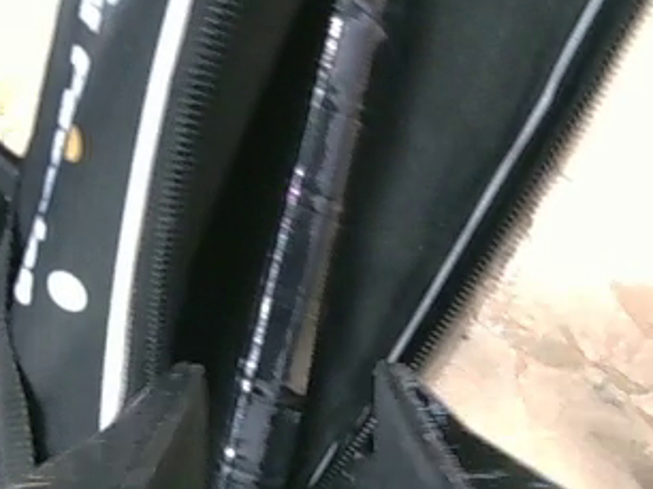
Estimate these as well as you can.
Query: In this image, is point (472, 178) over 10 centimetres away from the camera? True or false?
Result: true
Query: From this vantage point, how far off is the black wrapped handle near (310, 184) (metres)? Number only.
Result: 0.189
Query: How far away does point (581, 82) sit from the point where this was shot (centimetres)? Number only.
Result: 17.5
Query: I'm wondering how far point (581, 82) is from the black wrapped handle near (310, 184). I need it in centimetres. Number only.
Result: 6.1
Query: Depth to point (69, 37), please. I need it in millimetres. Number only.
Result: 195
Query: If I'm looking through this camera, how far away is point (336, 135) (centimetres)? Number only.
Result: 18.7
